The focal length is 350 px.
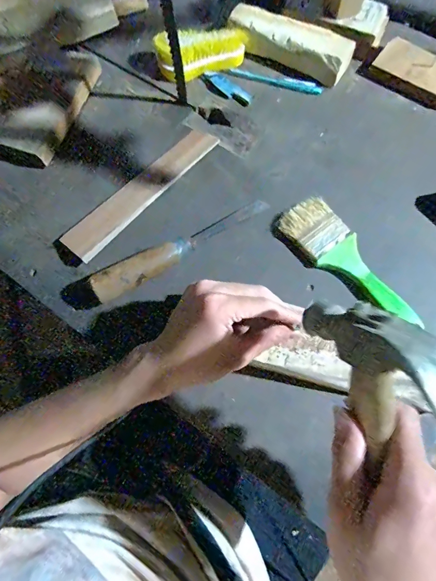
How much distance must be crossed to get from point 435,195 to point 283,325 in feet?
0.916

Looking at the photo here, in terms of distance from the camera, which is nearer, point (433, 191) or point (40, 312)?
point (40, 312)

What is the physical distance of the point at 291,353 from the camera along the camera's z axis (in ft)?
1.085

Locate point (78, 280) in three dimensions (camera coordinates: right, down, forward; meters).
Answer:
(-0.159, -0.011, 0.396)

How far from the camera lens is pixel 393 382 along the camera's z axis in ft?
0.664

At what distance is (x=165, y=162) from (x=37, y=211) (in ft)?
0.558

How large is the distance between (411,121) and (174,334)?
42.8cm

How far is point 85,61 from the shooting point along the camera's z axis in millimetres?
467

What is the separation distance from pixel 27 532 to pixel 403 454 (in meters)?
0.311

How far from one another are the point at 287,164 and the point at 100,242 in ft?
0.824

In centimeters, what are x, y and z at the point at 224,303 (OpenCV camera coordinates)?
(0.5, 1.0, 27.8)

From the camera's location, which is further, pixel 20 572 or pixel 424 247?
pixel 424 247

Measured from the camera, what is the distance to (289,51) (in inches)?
18.76

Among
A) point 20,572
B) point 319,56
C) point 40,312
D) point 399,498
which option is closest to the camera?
point 399,498

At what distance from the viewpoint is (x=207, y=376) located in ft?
1.016

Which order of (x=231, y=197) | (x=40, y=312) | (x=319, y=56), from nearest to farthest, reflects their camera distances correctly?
(x=40, y=312), (x=231, y=197), (x=319, y=56)

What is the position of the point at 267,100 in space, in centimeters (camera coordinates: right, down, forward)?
(6.9, -26.1, 47.9)

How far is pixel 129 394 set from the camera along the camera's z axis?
0.310 m

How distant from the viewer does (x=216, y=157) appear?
442 mm

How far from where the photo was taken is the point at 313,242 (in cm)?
39.7

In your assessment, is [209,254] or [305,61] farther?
[305,61]

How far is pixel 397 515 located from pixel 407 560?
0.082 ft

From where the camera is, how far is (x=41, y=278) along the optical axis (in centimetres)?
39.8
